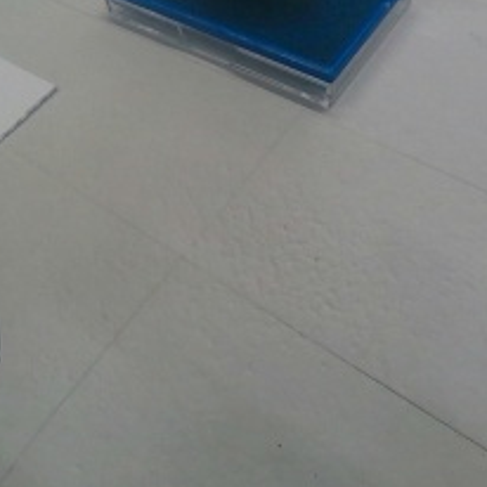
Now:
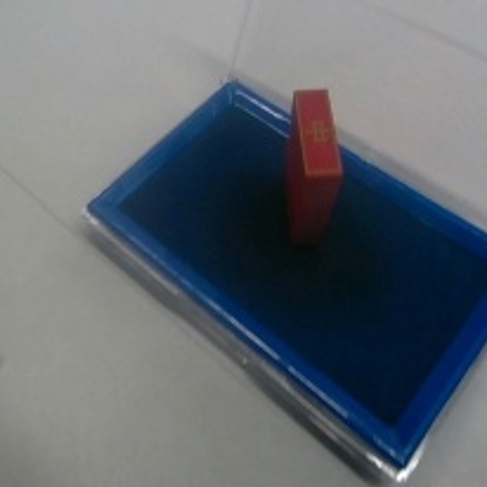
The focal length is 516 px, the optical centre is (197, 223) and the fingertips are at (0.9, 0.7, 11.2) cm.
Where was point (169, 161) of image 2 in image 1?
out of view
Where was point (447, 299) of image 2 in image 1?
[354, 1]
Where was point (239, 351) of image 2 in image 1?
[223, 52]
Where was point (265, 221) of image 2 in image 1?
out of view
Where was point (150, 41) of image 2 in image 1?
out of view
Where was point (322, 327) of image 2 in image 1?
[275, 25]
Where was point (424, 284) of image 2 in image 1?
out of view
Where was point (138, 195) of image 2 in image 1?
out of view
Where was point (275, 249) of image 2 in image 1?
out of view
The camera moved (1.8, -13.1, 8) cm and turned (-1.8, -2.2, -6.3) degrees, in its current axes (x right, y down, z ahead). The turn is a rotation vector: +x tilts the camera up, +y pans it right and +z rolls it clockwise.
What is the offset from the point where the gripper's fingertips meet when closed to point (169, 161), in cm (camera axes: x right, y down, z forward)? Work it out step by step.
Match in image 1: out of view, so can't triangulate
Depth by eye ≈ 19.9 cm
Right of the camera = (x − centre x) × depth / focal length = (169 − 197) × 19.9 / 516 = -1.1 cm
Down from the camera = (y − centre y) × depth / focal length = (161 − 223) × 19.9 / 516 = -2.4 cm
Offset = (right, down, depth) − fingertips = (-1.1, -2.4, 19.9) − (0.9, 0.7, 11.2) = (-2.0, -3.1, 8.7) cm
Between the fingers? no
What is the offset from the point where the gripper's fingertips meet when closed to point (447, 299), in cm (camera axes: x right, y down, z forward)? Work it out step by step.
Match in image 1: (354, 1)
Lens distortion: small
Without the rotation = (354, 1) rotated by (1.8, 2.2, 6.3) degrees = (403, -1)
Disparity in y = -1 − 299 = -300 px
Pixels from centre = -1 − 223 = -224 px
Depth = (focal length × move down − pixels from centre × move ahead) / disparity = (516 × (-13.1) − (-224) × 8) / (-300) = (-6759.6 − (-1792)) / (-300) = -4967.6 / (-300) = 16.6 cm
Right of the camera = (x − centre x) × depth / focal length = (447 − 197) × 16.6 / 516 = 8.0 cm
Down from the camera = (y − centre y) × depth / focal length = (299 − 223) × 16.6 / 516 = 2.4 cm
Offset = (right, down, depth) − fingertips = (8.0, 2.4, 16.6) − (0.9, 0.7, 11.2) = (7.1, 1.7, 5.4) cm
Between the fingers? no
